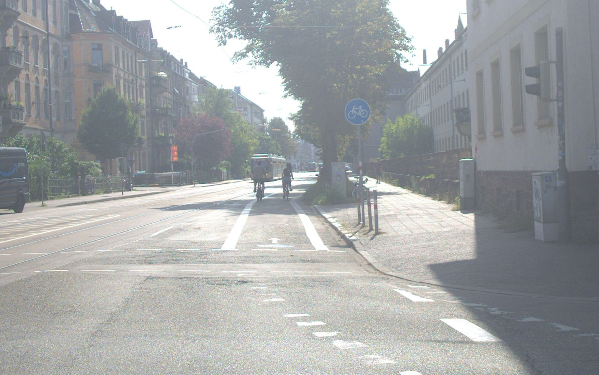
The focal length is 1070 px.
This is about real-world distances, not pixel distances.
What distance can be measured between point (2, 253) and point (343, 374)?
13602 mm

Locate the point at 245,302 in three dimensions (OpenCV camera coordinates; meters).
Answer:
(-0.58, 1.31, 11.87)

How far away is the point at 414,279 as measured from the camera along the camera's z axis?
14410mm

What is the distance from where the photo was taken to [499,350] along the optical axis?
8.38m

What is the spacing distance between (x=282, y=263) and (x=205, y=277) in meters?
2.18

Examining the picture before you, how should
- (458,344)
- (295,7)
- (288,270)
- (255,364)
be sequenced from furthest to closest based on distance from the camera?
(295,7) → (288,270) → (458,344) → (255,364)

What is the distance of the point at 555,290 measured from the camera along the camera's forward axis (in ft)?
41.4

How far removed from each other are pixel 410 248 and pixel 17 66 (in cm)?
5686

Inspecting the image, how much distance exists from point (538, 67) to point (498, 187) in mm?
5879

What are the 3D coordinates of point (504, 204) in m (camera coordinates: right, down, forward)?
(4.38, 0.44, 22.62)

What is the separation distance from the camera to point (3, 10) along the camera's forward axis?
70.6m

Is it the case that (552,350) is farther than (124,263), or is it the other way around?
(124,263)

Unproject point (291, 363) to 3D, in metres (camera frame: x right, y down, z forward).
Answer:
(-0.05, 1.34, 8.05)

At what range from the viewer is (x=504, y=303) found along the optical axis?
11.7m

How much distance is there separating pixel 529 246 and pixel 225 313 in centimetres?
726

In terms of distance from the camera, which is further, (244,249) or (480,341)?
(244,249)

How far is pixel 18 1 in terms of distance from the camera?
71.3m

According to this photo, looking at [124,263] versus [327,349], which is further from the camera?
[124,263]

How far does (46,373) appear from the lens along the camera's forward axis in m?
7.66

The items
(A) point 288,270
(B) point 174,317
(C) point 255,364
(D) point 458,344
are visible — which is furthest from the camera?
(A) point 288,270

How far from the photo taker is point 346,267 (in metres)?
16.1

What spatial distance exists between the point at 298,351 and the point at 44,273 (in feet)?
25.2

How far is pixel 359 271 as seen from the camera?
1553cm
